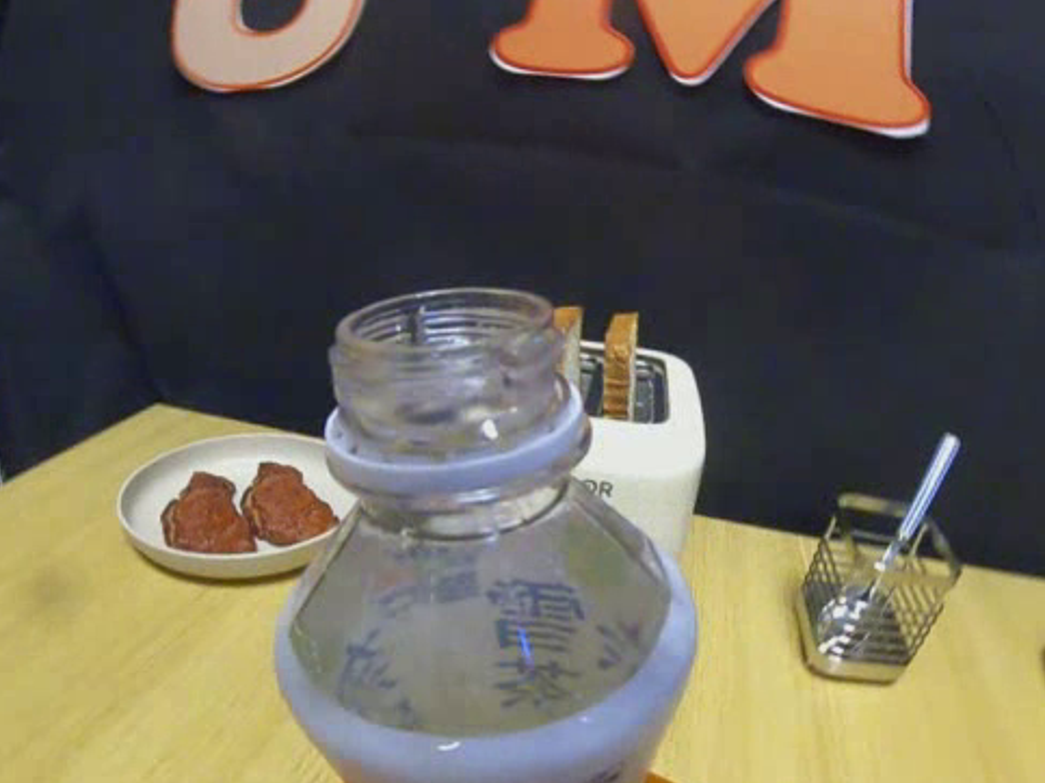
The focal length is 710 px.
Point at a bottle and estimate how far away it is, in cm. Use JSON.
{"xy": [485, 624], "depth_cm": 7.9}
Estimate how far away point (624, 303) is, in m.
0.541
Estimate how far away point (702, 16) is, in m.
0.406
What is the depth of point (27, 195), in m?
0.681
